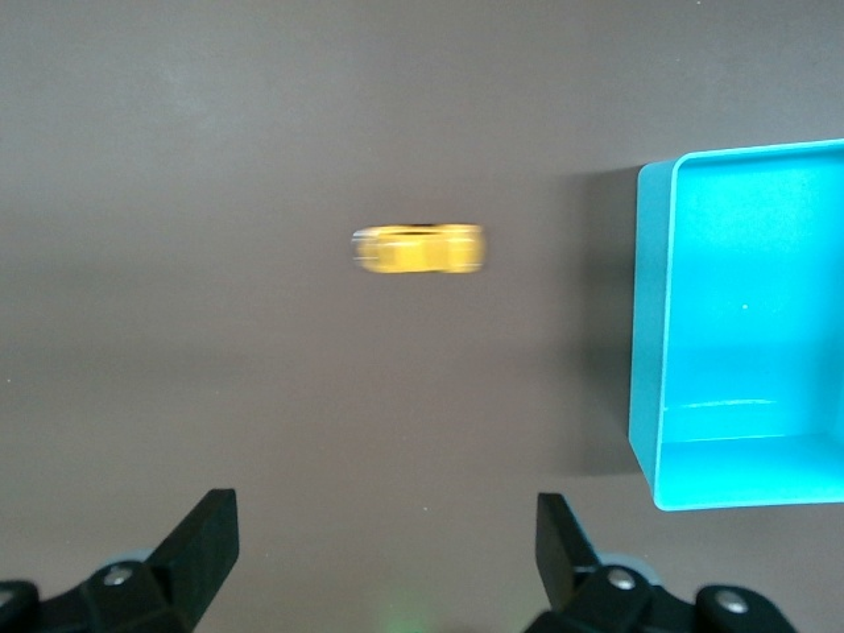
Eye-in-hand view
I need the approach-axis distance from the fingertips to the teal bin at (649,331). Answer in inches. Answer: Approx. 12.2 in.
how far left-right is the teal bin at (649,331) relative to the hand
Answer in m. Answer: Something like 0.222 m to the right.
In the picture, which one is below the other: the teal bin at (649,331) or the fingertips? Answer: In the picture, the fingertips are below the teal bin at (649,331).
